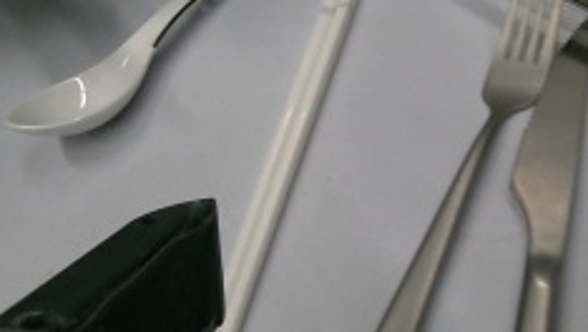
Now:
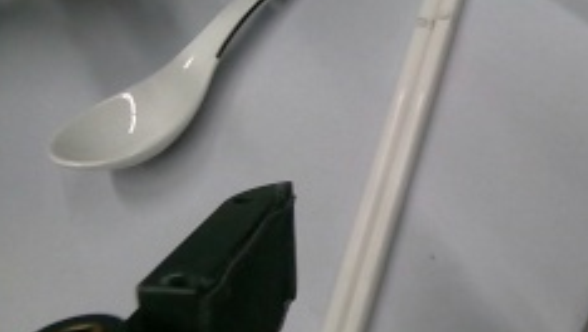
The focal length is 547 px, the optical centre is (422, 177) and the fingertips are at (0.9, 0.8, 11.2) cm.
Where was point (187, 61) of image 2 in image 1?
[127, 55]
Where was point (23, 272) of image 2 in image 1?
out of view
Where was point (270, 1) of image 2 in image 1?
[199, 3]
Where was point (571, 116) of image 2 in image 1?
[441, 70]
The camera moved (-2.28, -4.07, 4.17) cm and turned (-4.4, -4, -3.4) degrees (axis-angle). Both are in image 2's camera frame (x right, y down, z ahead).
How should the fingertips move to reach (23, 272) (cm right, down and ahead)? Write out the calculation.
Match in image 1: out of view, so can't triangulate
Estimated depth ≈ 18.9 cm
Right of the camera = (x - centre x) * depth / focal length = (23 - 422) * 18.9 / 547 = -13.8 cm
Down from the camera = (y - centre y) * depth / focal length = (272 - 177) * 18.9 / 547 = 3.3 cm
From the fingertips = (right, down, depth) - fingertips = (-13.8, 3.3, 18.9) - (0.9, 0.8, 11.2) = (-14.7, 2.5, 7.7) cm
If I closed now, would that point be between the fingertips? no
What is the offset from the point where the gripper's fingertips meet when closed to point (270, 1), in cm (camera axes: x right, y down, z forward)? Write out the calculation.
Match in image 1: (199, 3)
Lens distortion: small
Without the rotation = (199, 3) rotated by (4.4, 4, 3.4) degrees = (249, -51)
Shift in y = -51 - 1 = -52 px
Pixels from centre = -51 - 177 = -228 px
Depth = (focal length * move down - pixels from centre * move ahead) / shift = (547 * (-4.07) - (-228) * 4.17) / (-52) = (-2226.29 - (-950.76)) / (-52) = -1275.53 / (-52) = 24.5 cm
Right of the camera = (x - centre x) * depth / focal length = (270 - 422) * 24.5 / 547 = -6.8 cm
Down from the camera = (y - centre y) * depth / focal length = (1 - 177) * 24.5 / 547 = -7.9 cm
From the fingertips = (right, down, depth) - fingertips = (-6.8, -7.9, 24.5) - (0.9, 0.8, 11.2) = (-7.7, -8.7, 13.3) cm
If I closed now, would that point be between the fingertips? no
